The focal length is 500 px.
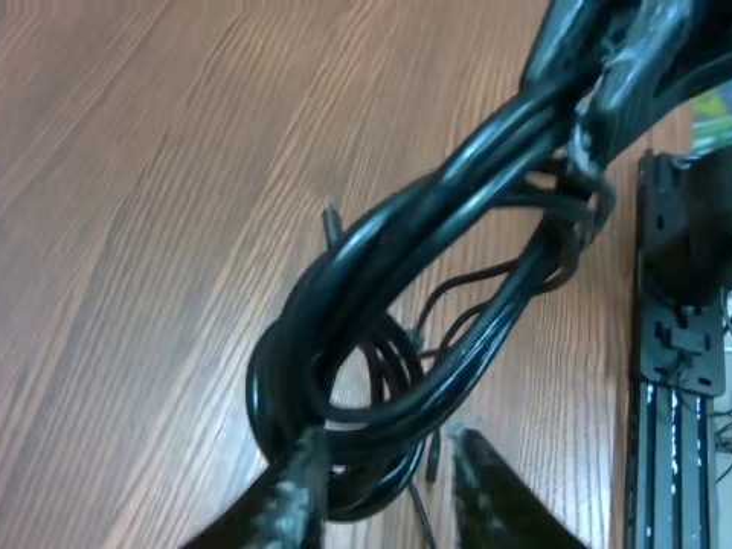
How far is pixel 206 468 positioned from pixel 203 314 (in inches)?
4.98

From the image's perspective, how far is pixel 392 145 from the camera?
1.700 feet

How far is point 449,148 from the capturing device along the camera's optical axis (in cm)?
51.6

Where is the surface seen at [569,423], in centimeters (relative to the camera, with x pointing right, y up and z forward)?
(16.6, -12.1, 39.3)

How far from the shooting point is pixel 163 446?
15.35 inches

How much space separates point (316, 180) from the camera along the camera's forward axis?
1.636ft

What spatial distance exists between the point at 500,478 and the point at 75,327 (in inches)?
17.70

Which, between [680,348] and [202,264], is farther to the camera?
[202,264]

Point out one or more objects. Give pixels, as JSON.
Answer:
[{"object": "cables", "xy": [412, 305]}]

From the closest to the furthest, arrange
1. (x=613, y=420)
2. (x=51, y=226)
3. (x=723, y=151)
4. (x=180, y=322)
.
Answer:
(x=723, y=151), (x=613, y=420), (x=180, y=322), (x=51, y=226)

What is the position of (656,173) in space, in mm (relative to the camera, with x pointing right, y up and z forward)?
(291, 102, 477)

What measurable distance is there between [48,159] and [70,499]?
32.7cm

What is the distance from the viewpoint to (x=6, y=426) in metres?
0.40

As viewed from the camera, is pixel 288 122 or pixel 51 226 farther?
pixel 288 122

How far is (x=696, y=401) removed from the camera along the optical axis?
380 mm

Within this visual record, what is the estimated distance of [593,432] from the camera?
38.9 cm

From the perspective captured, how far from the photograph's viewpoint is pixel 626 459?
37.9 centimetres

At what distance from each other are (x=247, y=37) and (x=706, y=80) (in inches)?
22.59
